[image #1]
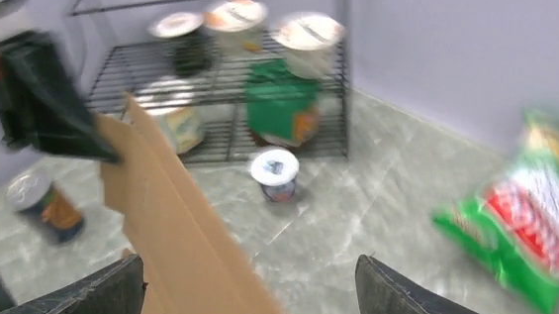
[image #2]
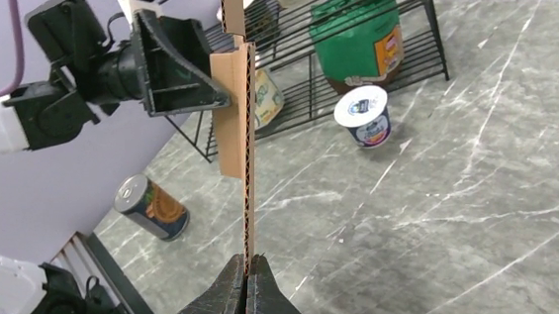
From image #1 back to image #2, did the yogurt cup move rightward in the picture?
yes

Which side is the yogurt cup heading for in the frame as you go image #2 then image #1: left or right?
left

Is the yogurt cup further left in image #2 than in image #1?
no

